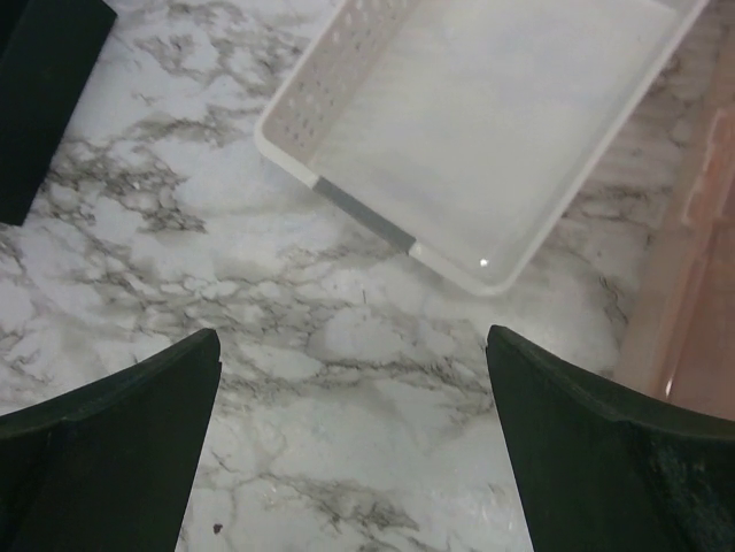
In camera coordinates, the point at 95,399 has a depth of 89 mm.
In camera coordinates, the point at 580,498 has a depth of 83 mm.
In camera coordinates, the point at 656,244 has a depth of 329 mm.
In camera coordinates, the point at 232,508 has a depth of 378 mm.
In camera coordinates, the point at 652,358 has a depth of 281 mm.
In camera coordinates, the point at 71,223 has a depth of 443 mm.
